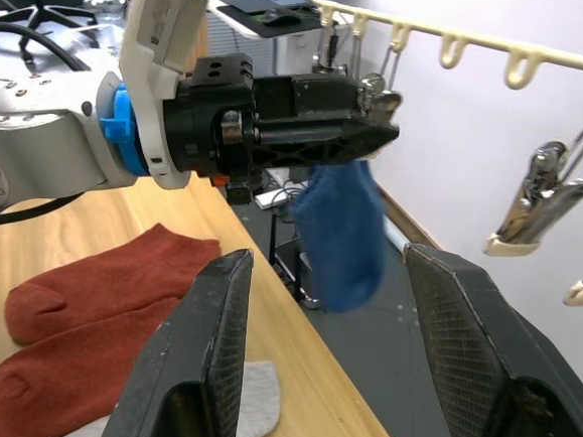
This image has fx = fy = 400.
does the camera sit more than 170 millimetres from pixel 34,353 yes
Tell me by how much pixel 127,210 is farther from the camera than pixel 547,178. 276 millimetres
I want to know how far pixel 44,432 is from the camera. 273 millimetres
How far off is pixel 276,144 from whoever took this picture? 201 millimetres
